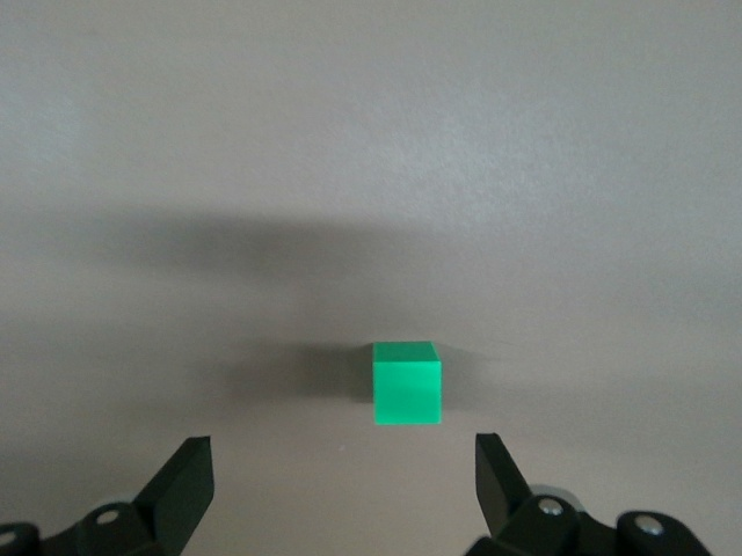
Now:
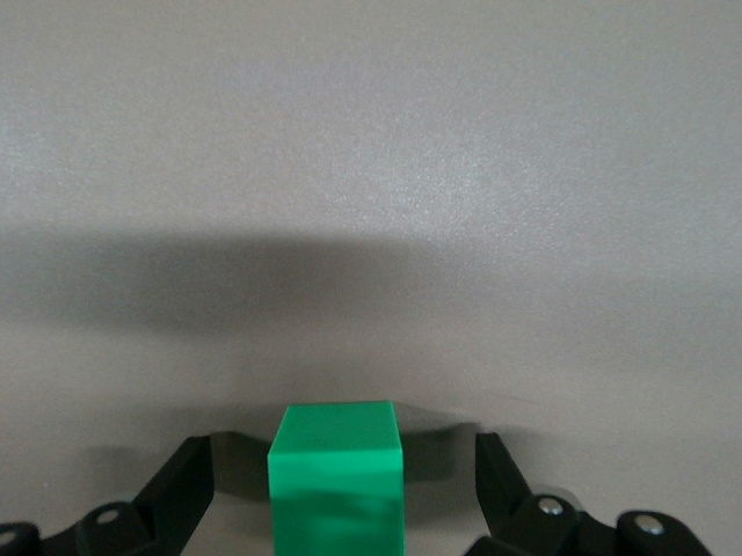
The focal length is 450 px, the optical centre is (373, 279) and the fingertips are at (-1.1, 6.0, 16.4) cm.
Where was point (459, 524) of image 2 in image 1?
[469, 406]
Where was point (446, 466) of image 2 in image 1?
[456, 375]
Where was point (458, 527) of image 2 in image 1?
[469, 408]
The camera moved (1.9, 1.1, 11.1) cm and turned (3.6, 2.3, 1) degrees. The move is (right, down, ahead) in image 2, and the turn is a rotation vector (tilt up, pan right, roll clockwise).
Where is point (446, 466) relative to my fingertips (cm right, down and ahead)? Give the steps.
Same point in image 1: (456, 375)
Lens distortion: small
Corrected for the turn = (456, 375) rotated by (-3.6, -2.3, -1) degrees = (440, 403)
Parallax in y = 403 - 466 = -63 px
Pixels from centre = 403 - 279 = 124 px
Depth = (focal length · move down - pixels from centre · move ahead) / parallax = (450 · 1.1 - 124 · 11.1) / (-63) = (495 - 1376.4) / (-63) = -881.4 / (-63) = 14.0 cm
Right of the camera = (x - centre x) · depth / focal length = (446 - 373) · 14.0 / 450 = 2.3 cm
Down from the camera = (y - centre y) · depth / focal length = (466 - 279) · 14.0 / 450 = 5.8 cm
Offset = (right, down, depth) - fingertips = (2.3, 5.8, 14.0) - (-1.1, 6.0, 16.4) = (3.4, -0.2, -2.4) cm
Between the fingers? maybe
